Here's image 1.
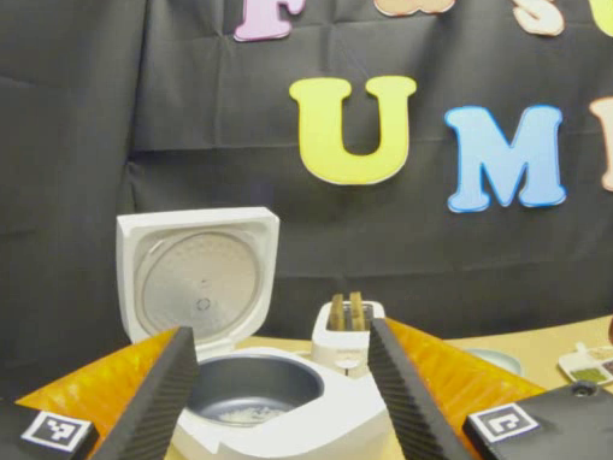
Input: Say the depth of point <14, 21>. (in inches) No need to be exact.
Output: roughly 24 inches
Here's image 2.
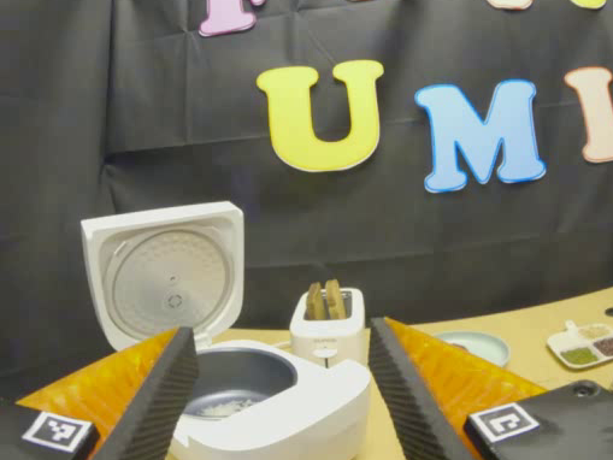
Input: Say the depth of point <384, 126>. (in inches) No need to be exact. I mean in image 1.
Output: roughly 40 inches
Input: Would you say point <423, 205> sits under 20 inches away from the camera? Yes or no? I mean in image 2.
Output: no
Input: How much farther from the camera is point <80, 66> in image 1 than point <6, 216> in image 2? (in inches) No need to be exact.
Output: 5 inches
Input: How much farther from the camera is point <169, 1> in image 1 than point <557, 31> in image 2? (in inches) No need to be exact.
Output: 11 inches
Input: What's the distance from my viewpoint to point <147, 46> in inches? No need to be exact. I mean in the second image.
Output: roughly 43 inches
